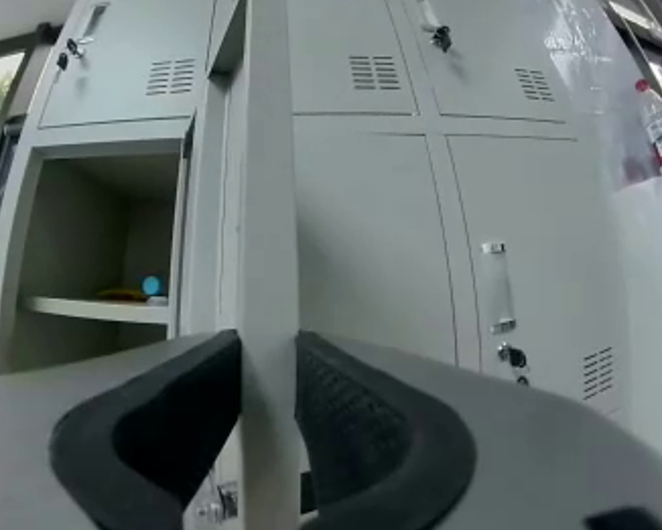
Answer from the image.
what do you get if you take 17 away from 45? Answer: 45 minus 17 is 28.
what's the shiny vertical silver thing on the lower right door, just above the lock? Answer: a door handle
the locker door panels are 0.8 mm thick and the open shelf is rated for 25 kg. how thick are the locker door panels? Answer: the locker door panels are 0.8 mm thick.
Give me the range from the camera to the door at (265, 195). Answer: 11.0 centimetres
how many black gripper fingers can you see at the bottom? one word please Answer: two
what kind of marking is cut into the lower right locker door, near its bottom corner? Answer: rows of short dark slits
